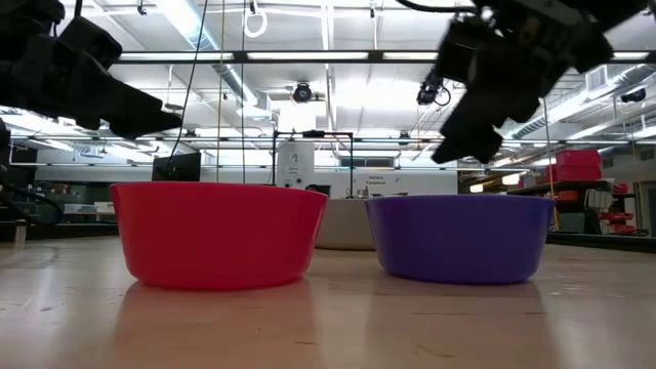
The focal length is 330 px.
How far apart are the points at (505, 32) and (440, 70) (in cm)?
8.6
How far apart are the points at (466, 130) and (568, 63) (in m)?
0.121
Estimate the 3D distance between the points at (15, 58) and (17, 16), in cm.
4.5
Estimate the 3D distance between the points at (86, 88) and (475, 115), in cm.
36.8
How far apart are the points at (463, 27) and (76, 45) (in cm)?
40.3
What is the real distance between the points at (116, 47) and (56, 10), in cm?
7.5
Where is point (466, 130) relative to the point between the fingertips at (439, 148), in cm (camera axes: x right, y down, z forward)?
1.6, -1.2, -2.0
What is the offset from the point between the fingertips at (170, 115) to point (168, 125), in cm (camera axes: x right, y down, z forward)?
-1.7, 0.7, 3.1
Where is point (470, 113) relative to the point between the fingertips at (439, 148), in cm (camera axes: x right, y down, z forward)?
1.9, -2.6, -2.3
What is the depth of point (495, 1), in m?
0.335
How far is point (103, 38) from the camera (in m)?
0.379
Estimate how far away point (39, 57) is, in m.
0.292
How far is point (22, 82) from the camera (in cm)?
28.9
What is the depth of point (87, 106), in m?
0.330
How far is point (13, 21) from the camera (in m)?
0.357
